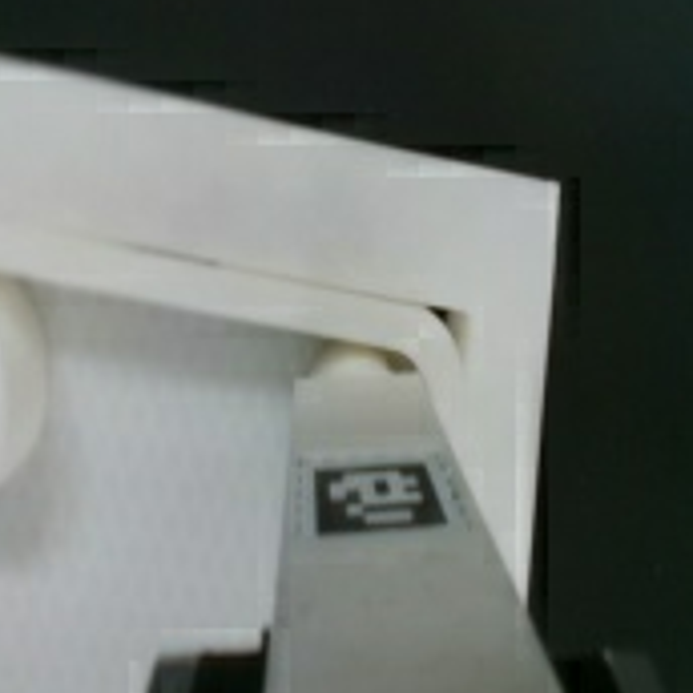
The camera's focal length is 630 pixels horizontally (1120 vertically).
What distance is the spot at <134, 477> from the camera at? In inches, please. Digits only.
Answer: 7.3
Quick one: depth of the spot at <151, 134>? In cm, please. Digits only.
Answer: 15.2
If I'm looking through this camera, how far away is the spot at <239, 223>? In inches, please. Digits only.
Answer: 6.1
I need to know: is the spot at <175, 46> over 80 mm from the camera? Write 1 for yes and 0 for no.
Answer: 1
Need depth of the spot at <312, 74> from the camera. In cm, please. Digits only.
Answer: 18.0
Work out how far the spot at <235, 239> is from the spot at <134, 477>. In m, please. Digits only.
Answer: 0.058
